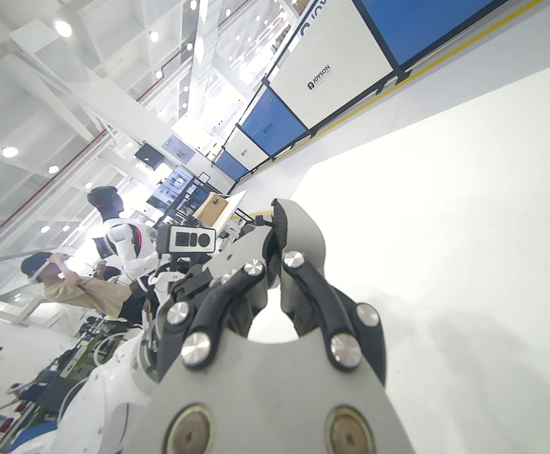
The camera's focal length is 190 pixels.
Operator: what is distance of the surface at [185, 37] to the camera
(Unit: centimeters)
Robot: I'd say 413.2 centimeters.
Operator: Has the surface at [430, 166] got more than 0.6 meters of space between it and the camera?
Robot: No.
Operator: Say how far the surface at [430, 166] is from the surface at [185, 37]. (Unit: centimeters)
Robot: 586.6 centimeters
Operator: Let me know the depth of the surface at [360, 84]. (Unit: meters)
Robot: About 2.166 meters from the camera.
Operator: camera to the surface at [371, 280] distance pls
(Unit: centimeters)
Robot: Depth: 28.0 centimeters.
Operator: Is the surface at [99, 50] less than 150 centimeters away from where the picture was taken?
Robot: No.
